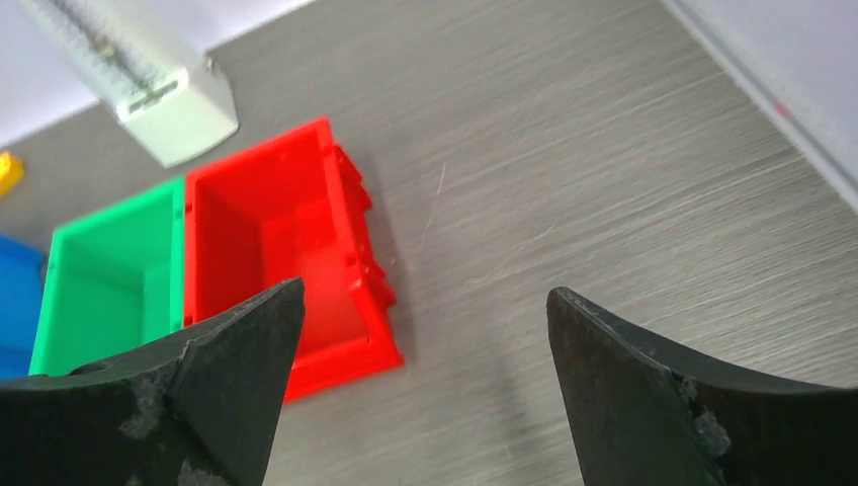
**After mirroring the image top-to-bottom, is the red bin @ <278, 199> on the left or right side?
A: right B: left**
B

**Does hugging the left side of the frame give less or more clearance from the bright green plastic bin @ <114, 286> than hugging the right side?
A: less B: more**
A

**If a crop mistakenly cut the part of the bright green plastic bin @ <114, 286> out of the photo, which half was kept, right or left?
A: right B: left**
A

